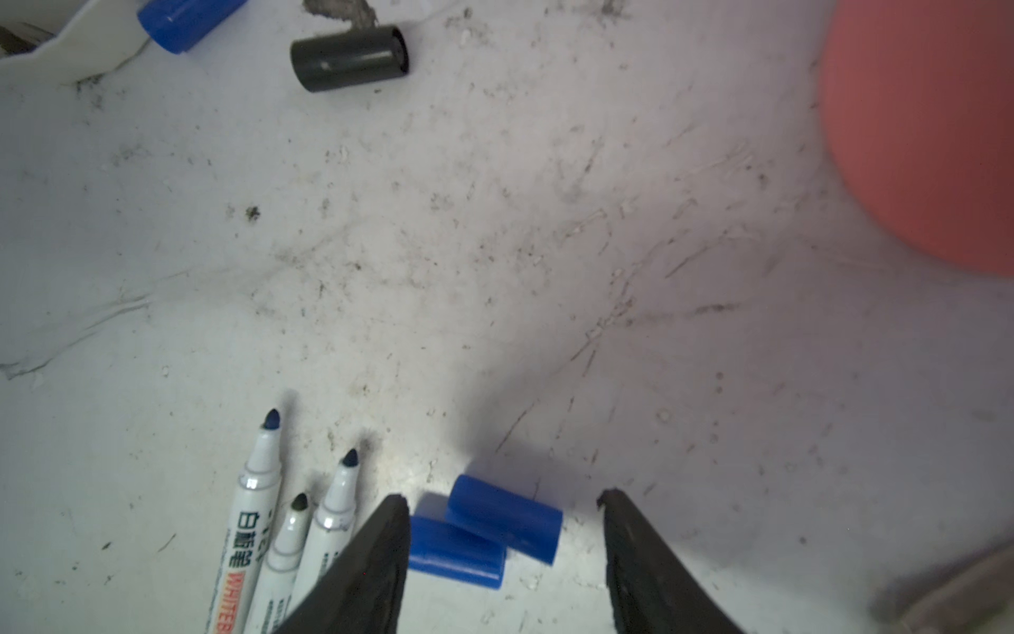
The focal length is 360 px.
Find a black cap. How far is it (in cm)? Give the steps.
Position in the image: (352, 56)
Opposite edges: (292, 68), (406, 47)
Size in pixels = √((406 - 292)² + (68 - 47)²) = 116 px
Actual size ≈ 3.7 cm
Distance = focal length × actual size / size in pixels = 360 × 3.7 / 116 = 11.5 cm
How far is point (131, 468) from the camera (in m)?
0.149
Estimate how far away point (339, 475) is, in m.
0.117
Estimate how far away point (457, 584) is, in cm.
12.0
